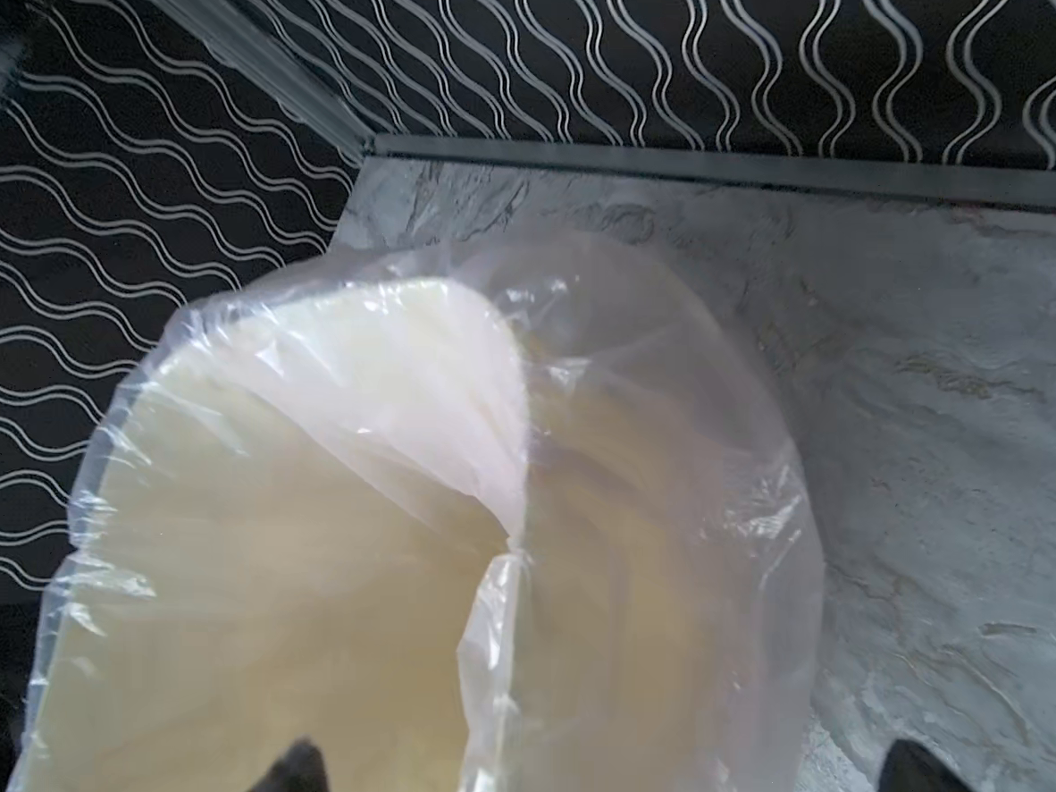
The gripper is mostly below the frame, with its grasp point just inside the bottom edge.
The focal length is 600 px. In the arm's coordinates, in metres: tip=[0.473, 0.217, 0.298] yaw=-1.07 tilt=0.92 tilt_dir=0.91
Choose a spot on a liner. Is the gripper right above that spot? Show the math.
Liner: at (616, 474)
Going straight down, the gripper lands at: (757, 730)
Gap right in the image ≈ -0.012 m
Gap up in the image ≈ 0.058 m
Image right, in the arm's axes = (cos(yaw), sin(yaw)) = (cos(-1.07), sin(-1.07)) = (0.480, -0.877)
Image up, in the arm's axes = (-sin(yaw), cos(yaw)) = (0.877, 0.480)
Move = gap right × image right + gap up × image up = -0.012 × (0.480, -0.877) + 0.058 × (0.877, 0.480) = (0.045, 0.038) m
Target = tip + move = (0.473, 0.217) + (0.045, 0.038) = (0.518, 0.255) m
Distance to move = √(0.045² + 0.038²) = 0.059 m
Lined up (within 0.02 m)? 0.059 ≥ 0.02, so no
